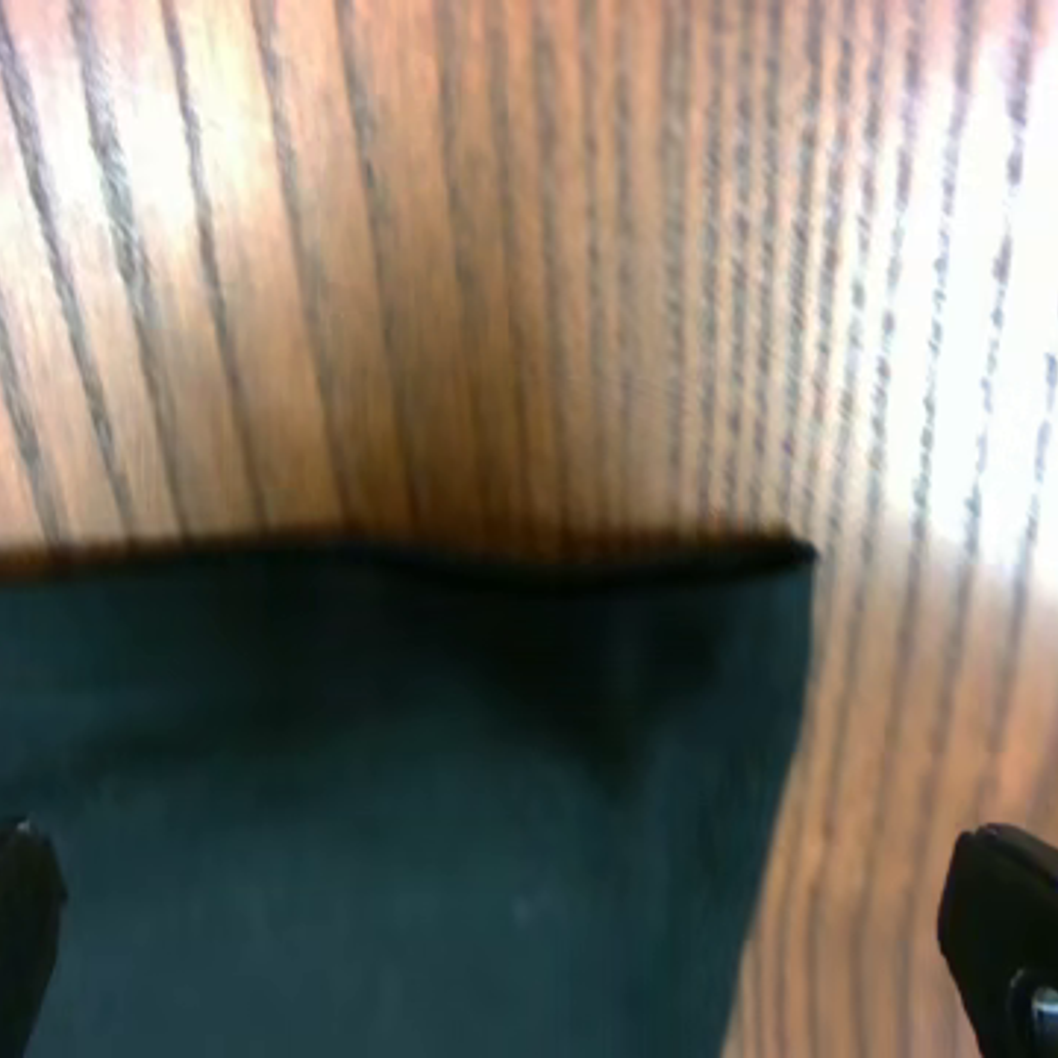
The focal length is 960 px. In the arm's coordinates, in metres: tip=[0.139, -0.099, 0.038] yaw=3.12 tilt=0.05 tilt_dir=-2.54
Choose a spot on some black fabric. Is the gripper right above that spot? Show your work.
Black fabric: at (395, 774)
Going straight down, the gripper lands at: (487, 632)
Error right in the picture ≈ -0.014 m
Error up in the picture ≈ -0.025 m
Picture right, in the arm's axes = (cos(yaw), sin(yaw)) = (cos(3.12), sin(3.12)) = (-1.000, 0.022)
Picture up, in the arm's axes = (-sin(yaw), cos(yaw)) = (-0.022, -1.000)
Move = error right × picture right + error up × picture up = -0.014 × (-1.000, 0.022) + (-0.025) × (-0.022, -1.000) = (0.015, 0.025) m
New position = tip + move = (0.139, -0.099) + (0.015, 0.025) = (0.154, -0.074) m
Length of the move = √(0.015² + 0.025²) = 0.029 m
Lined up (within 0.02 m)? 0.029 ≥ 0.02, so no
